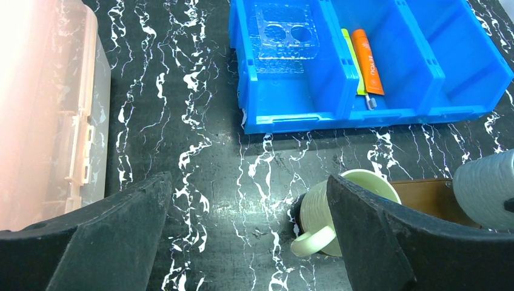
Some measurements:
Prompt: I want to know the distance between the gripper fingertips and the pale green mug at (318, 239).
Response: about 17.3 centimetres

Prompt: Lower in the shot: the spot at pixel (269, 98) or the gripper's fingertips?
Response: the gripper's fingertips

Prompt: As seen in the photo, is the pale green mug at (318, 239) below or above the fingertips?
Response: below

